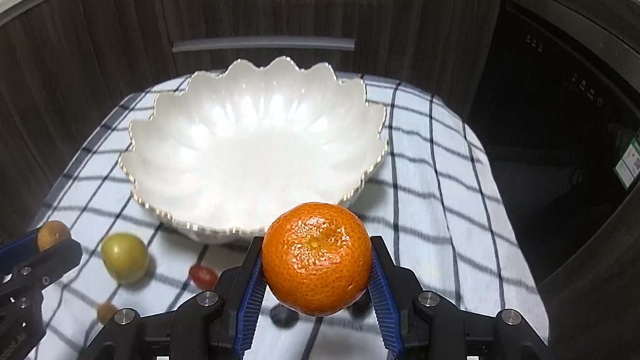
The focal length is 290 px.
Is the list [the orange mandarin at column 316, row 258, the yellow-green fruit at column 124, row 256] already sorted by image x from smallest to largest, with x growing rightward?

no

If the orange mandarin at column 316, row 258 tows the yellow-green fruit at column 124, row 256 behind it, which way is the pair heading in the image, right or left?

right

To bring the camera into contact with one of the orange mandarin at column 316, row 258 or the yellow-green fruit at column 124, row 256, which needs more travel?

the yellow-green fruit

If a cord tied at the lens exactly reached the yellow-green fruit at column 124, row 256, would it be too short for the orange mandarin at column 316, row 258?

no

